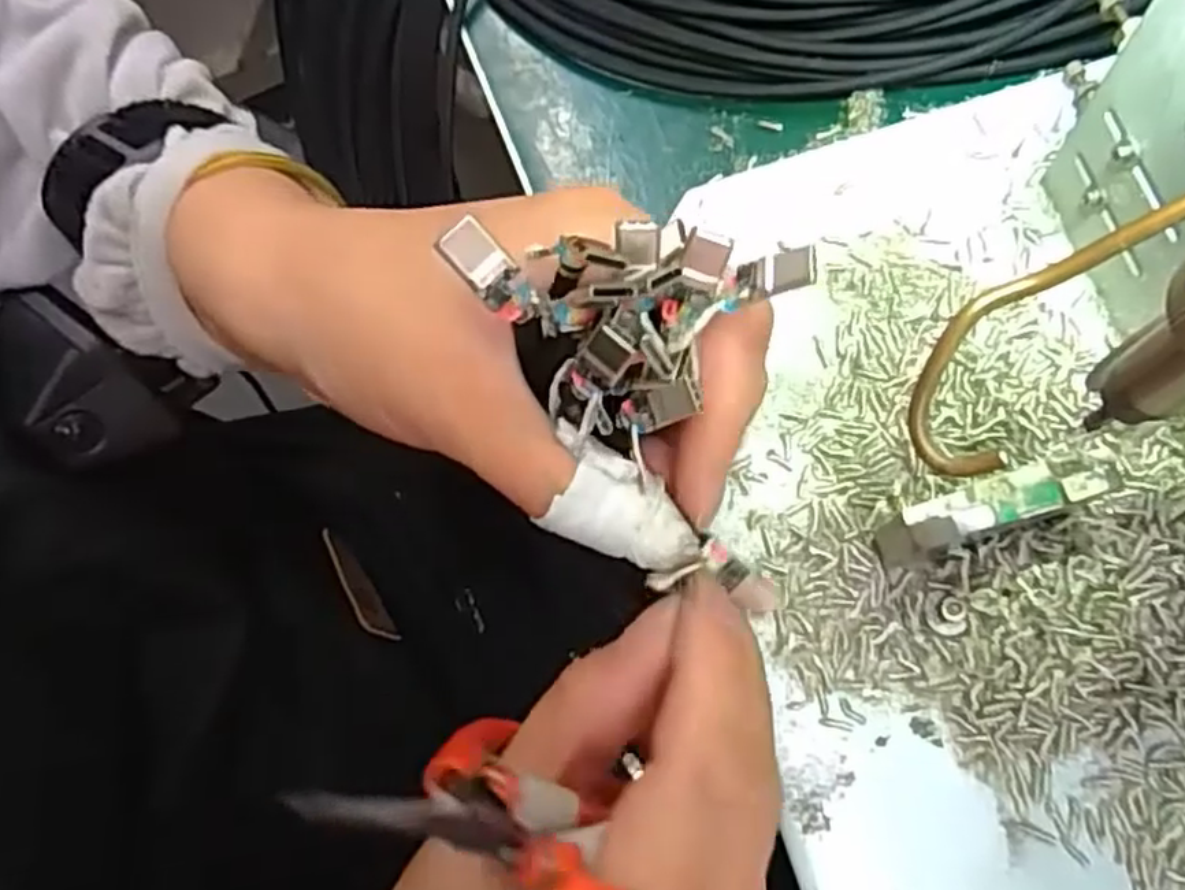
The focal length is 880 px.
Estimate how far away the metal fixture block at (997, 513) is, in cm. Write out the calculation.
Edge pixels: (876, 550), (1113, 464)
True size ≈ 6.0 cm
Apparent size = √((1113 - 876)² + (550 - 464)²) = 252 px
Distance = focal length × true size / apparent size = 880 × 6.0 / 252 = 21.0 cm
